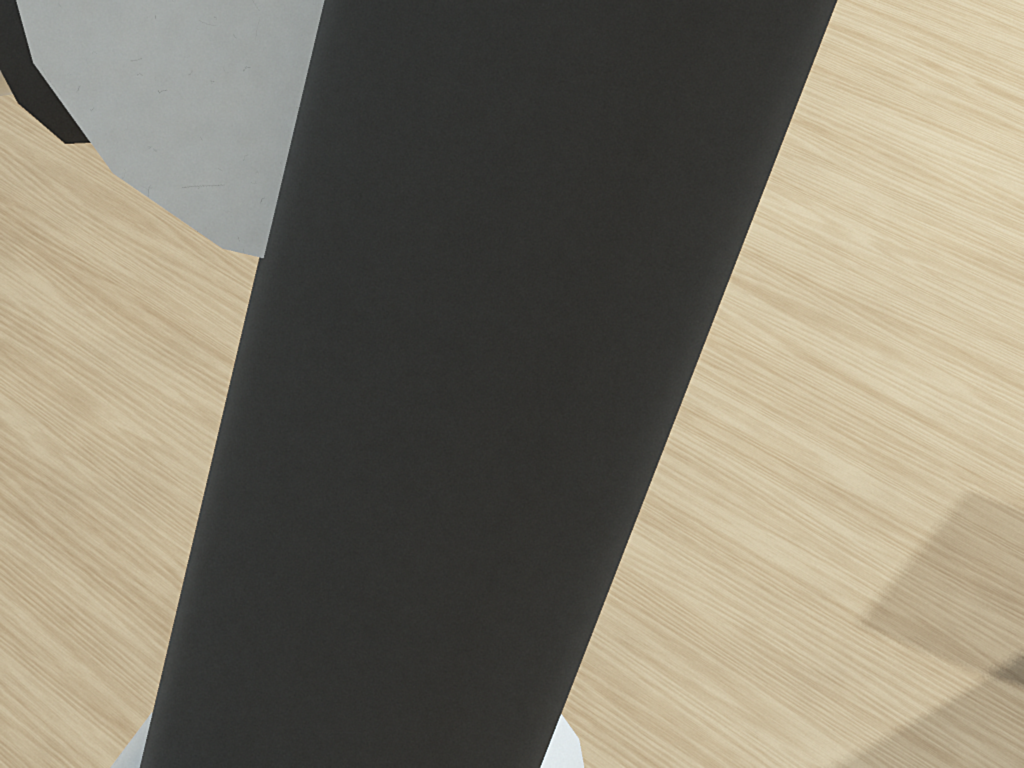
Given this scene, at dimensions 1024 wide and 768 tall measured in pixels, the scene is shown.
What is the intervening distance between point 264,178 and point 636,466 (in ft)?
0.259

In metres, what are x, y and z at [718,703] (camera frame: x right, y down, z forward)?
(0.072, 0.111, 0.788)

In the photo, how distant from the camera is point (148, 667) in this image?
2.592ft

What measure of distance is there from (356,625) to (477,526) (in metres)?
0.031

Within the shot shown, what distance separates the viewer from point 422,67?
1.083 ft

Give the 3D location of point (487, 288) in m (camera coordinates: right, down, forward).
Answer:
(-0.004, -0.015, 0.345)

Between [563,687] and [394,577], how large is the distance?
5.4 cm

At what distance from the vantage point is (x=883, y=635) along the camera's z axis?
824 millimetres

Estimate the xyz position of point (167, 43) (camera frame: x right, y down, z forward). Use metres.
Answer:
(-0.056, -0.055, 0.370)

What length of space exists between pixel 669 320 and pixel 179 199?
8.8cm

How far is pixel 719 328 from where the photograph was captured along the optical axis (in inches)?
39.41

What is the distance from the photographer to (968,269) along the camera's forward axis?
105.6cm

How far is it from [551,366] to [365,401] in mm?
32

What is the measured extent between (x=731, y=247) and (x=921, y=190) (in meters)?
0.783

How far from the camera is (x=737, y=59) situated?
0.327 m

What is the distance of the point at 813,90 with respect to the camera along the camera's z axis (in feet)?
3.983

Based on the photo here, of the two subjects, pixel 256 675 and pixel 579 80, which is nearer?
pixel 579 80

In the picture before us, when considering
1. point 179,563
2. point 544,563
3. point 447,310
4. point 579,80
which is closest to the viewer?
point 579,80

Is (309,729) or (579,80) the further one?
(309,729)

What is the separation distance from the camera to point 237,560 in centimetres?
40.0

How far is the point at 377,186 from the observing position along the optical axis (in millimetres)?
344

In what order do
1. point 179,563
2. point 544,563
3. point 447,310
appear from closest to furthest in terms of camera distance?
point 447,310 < point 544,563 < point 179,563

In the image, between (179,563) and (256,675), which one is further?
(179,563)
